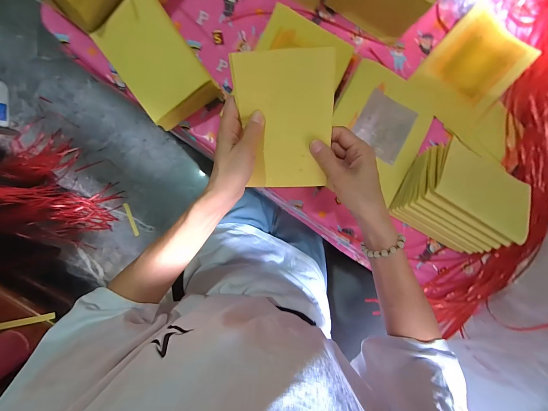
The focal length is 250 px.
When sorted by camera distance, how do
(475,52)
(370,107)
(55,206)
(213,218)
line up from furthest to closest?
1. (55,206)
2. (475,52)
3. (370,107)
4. (213,218)

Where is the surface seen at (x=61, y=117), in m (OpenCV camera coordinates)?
(-0.911, -0.379, 1.076)

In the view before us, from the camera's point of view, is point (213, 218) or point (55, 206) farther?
point (55, 206)

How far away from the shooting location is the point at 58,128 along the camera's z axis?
1081mm

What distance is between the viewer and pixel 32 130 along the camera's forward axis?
1.069m

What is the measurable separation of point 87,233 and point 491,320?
1.388 meters

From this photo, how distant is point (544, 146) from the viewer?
0.500 m

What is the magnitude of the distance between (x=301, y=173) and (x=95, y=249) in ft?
3.906

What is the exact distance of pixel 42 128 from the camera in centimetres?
107.3

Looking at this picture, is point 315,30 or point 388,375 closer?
point 388,375

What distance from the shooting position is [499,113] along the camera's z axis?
1.664 feet

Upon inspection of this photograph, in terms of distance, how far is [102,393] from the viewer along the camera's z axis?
0.207 metres

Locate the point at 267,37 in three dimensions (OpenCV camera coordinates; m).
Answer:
(-0.012, -0.298, 0.445)

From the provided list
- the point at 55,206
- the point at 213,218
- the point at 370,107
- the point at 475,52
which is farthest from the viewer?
the point at 55,206

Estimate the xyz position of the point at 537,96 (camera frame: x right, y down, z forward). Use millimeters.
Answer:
(534, -222, 508)

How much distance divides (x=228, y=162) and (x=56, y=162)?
1.211 meters

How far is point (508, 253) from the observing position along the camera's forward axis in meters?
0.474

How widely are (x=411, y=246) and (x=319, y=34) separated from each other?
1.415ft

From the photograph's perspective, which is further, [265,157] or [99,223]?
[99,223]

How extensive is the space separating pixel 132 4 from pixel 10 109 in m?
1.134

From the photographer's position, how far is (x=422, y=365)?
305 millimetres

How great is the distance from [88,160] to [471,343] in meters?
1.443

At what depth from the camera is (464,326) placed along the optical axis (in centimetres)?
47.1
